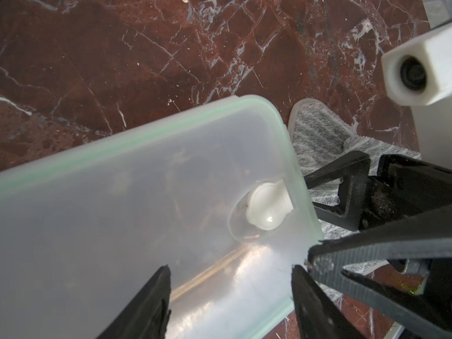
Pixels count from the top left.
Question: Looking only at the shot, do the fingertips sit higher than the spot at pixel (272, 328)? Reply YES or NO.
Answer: YES.

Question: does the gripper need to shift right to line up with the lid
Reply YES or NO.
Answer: NO

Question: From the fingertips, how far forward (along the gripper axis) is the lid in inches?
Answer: The lid is 2.1in ahead.

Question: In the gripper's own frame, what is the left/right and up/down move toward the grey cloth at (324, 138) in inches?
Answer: Needs 4.4in to the right and 0.6in up to point at the grey cloth.

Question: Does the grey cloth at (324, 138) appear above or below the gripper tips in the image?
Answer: In the image, the grey cloth at (324, 138) is above the gripper tips.

